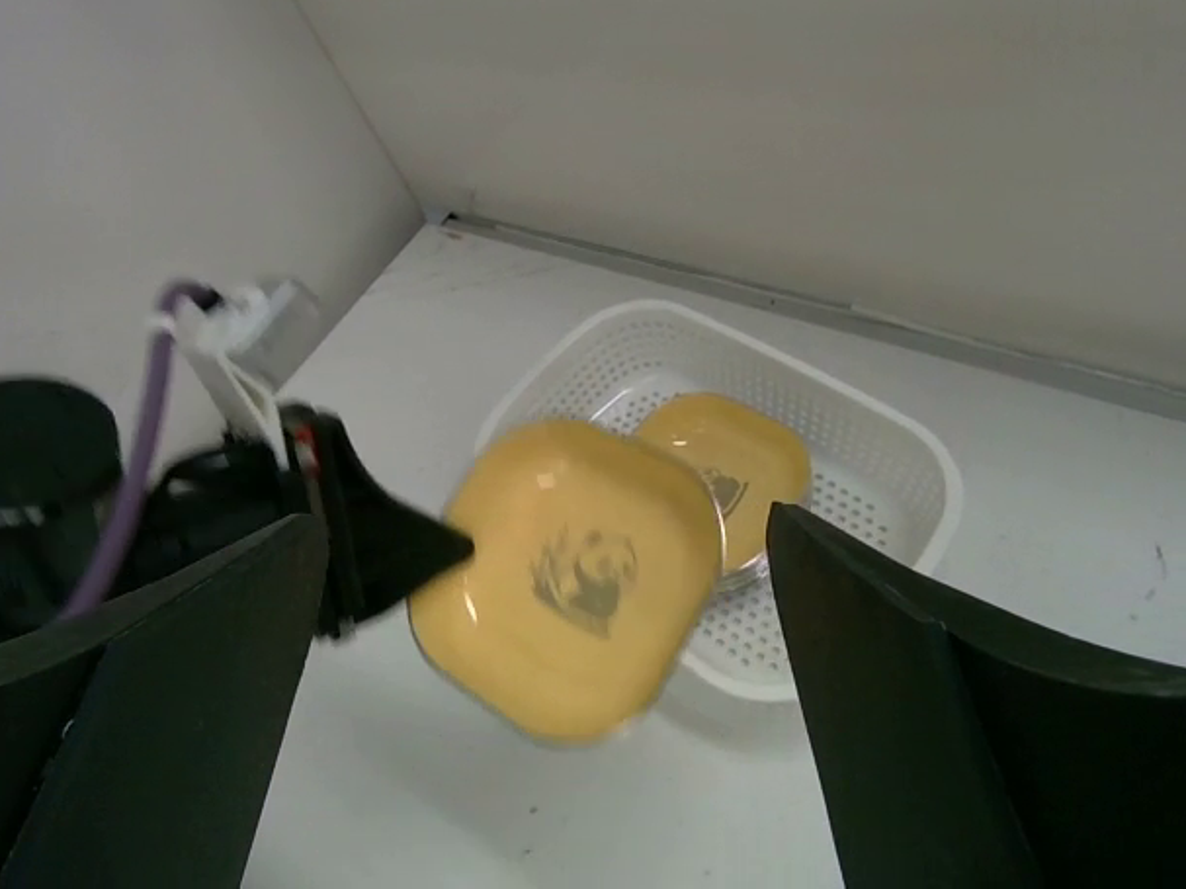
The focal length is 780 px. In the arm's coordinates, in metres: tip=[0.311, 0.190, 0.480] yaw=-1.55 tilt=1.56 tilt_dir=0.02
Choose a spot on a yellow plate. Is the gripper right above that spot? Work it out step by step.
Yellow plate: pixel (561, 626)
Where the gripper would land: (761, 885)
Gap right in the picture: about -0.066 m
Gap up in the picture: about 0.090 m
Picture right, in the arm's axes = (cos(yaw), sin(yaw)) = (cos(-1.55), sin(-1.55)) = (0.021, -1.000)
Picture up, in the arm's axes = (-sin(yaw), cos(yaw)) = (1.000, 0.021)
Move = gap right * picture right + gap up * picture up = -0.066 * (0.021, -1.000) + 0.090 * (1.000, 0.021) = (0.089, 0.068) m
Goal = tip + move = (0.311, 0.190) + (0.089, 0.068) = (0.400, 0.258) m
Distance to move = sqrt(0.089^2 + 0.068^2) = 0.112 m
Lined up (within 0.02 m)? 0.112 >= 0.02, so no
